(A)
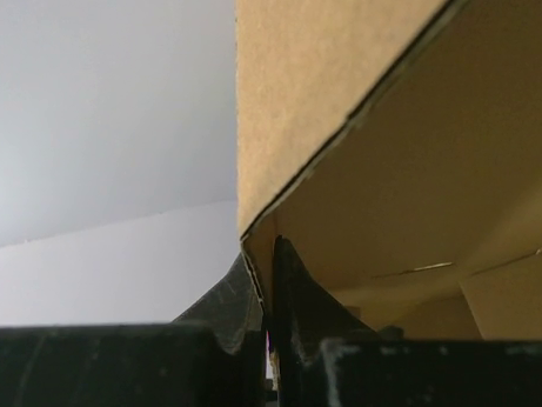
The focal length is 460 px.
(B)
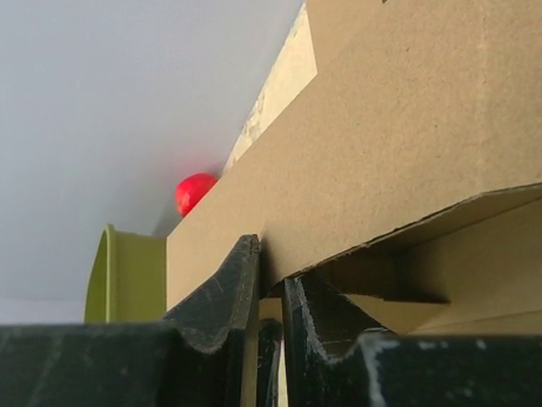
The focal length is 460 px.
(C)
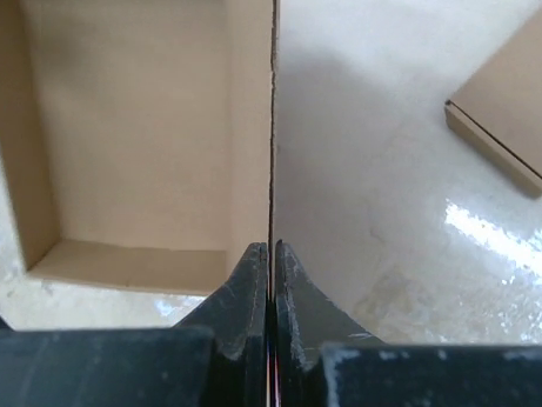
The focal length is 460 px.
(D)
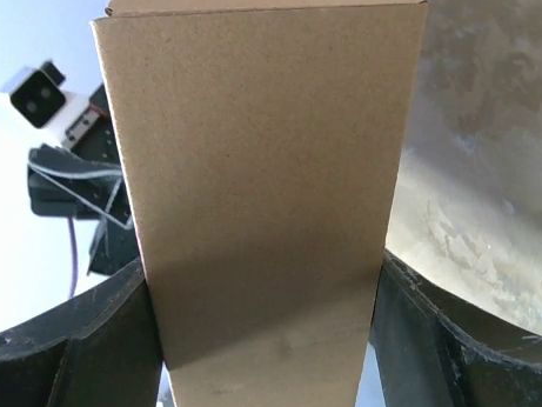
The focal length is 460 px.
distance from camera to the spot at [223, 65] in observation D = 83 mm
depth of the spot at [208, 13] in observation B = 549 mm
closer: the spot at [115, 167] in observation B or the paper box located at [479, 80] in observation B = the paper box located at [479, 80] in observation B
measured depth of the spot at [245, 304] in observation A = 91 mm
